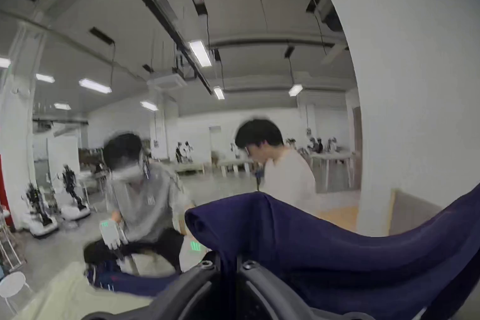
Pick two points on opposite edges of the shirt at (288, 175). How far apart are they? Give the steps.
Physical size: about 29.7 cm
Edge pixels: (265, 165), (315, 187)
Apparent size = sqrt((315 - 265)^2 + (187 - 165)^2) = 55 px
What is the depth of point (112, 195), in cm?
99.7
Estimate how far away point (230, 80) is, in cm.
819.3
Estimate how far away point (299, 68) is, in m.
7.456
